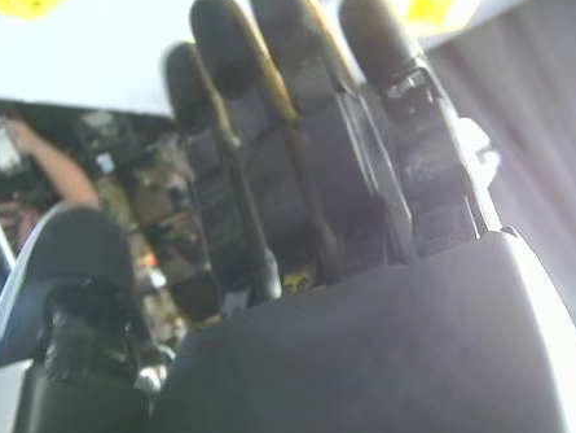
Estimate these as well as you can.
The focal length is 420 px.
Find the distance between the point at (118, 83) and the camera. Use a full sentence. -> From where the picture was taken, the point at (118, 83) is about 35.5 centimetres away.
Report the point-to-point distance between the point at (109, 38) and the point at (4, 64). Use a full sentence. -> The 3D distance between the point at (109, 38) and the point at (4, 64) comes to 6.6 centimetres.
Find the depth of the point at (88, 78). Use a full sentence. -> The camera sees the point at (88, 78) at a depth of 32.7 centimetres.
Let me know the depth of the point at (53, 1). Use a full sentence. -> From the viewpoint of this photo, the point at (53, 1) is 22.9 centimetres away.
Tell me the distance between the point at (36, 35) and the point at (118, 83). Use a full sentence. -> A straight line from the point at (36, 35) to the point at (118, 83) would be 9.9 centimetres long.
Can you tell if the point at (526, 23) is closer to the camera than the point at (4, 64)? (yes/no) -> no
Find the depth of the point at (36, 35). Use a full sentence. -> The camera sees the point at (36, 35) at a depth of 25.7 centimetres.
What's the distance from my viewpoint to the point at (109, 38)? Use a full sentence. -> Looking through the camera, the point at (109, 38) is about 29.3 centimetres away.
